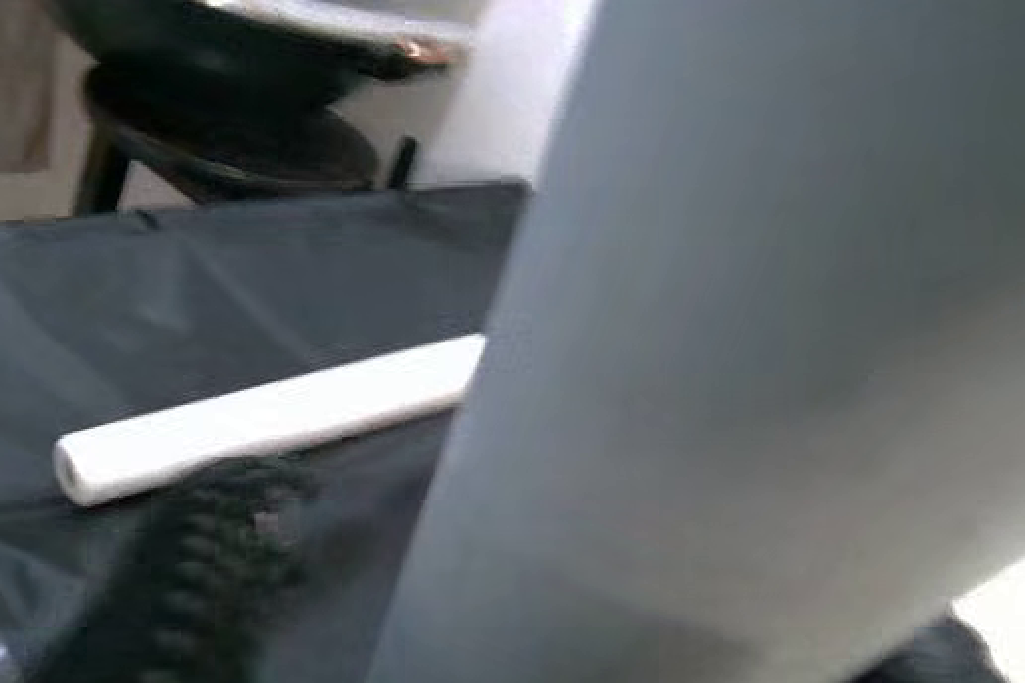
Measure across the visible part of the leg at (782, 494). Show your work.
Actual size ≈ 4.5 cm
Endpoints: (473, 383), (998, 572)
Size in the image = √((998 − 473)² + (572 − 383)²) = 558 px
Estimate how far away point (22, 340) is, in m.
0.355
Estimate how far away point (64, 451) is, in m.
0.285
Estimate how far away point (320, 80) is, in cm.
69.7
